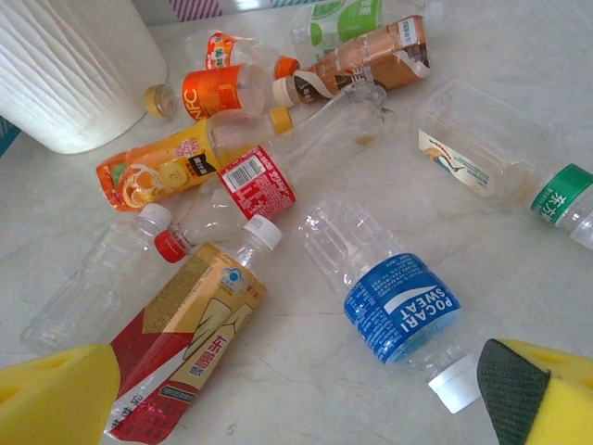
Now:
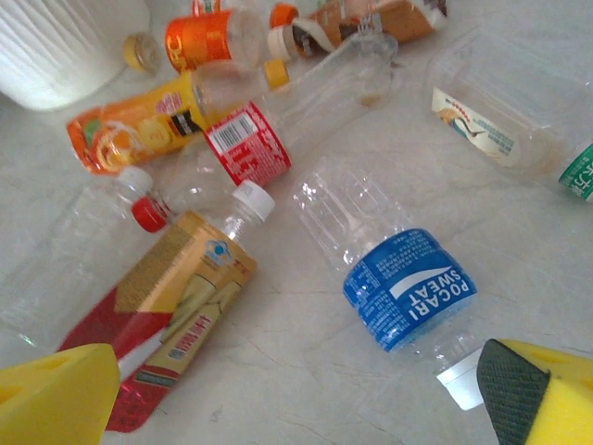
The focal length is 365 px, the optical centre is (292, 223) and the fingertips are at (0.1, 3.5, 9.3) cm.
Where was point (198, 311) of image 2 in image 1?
[216, 332]
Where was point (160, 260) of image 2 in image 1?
[182, 286]
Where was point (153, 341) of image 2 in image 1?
[176, 359]
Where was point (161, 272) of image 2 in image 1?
[183, 296]
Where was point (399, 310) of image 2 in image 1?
[392, 324]
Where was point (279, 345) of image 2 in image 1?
[288, 362]
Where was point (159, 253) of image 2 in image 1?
[181, 280]
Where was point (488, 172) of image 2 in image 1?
[471, 202]
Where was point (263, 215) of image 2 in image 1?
[272, 245]
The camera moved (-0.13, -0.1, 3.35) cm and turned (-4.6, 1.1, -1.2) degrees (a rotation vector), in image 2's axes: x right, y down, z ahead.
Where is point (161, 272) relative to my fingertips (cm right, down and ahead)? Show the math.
Match in image 1: (183, 296)
Lens distortion: small
Without the rotation = (183, 296) rotated by (4.6, -1.1, 1.2) degrees = (176, 264)
Parallax in x = 176 - 161 = 15 px
Pixels from centre = 176 - 292 = -116 px
Depth = (focal length · move right - pixels from centre · move ahead) / parallax = (365 · (-0.13) - (-116) · 3.35) / 15 = (-47.45 - (-388.6)) / 15 = 341.15 / 15 = 22.7 cm
Right of the camera = (x - centre x) · depth / focal length = (161 - 292) · 22.7 / 365 = -8.1 cm
Down from the camera = (y - centre y) · depth / focal length = (272 - 223) · 22.7 / 365 = 3.0 cm
Offset = (right, down, depth) - fingertips = (-8.1, 3.0, 22.7) - (0.1, 3.5, 9.3) = (-8.2, -0.5, 13.4) cm
Between the fingers? no
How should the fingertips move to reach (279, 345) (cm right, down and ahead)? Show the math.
Match in image 1: (288, 362)
Lens distortion: small
Without the rotation = (288, 362) rotated by (4.6, -1.1, 1.2) degrees = (279, 329)
Parallax in y = 329 - 345 = -16 px
Pixels from centre = 329 - 223 = 106 px
Depth = (focal length · move down - pixels from centre · move ahead) / parallax = (365 · (-0.1) - 106 · 3.35) / (-16) = (-36.5 - 355.1) / (-16) = -391.6 / (-16) = 24.5 cm
Right of the camera = (x - centre x) · depth / focal length = (279 - 292) · 24.5 / 365 = -0.9 cm
Down from the camera = (y - centre y) · depth / focal length = (345 - 223) · 24.5 / 365 = 8.2 cm
Offset = (right, down, depth) - fingertips = (-0.9, 8.2, 24.5) - (0.1, 3.5, 9.3) = (-1.0, 4.7, 15.2) cm
Between the fingers? no
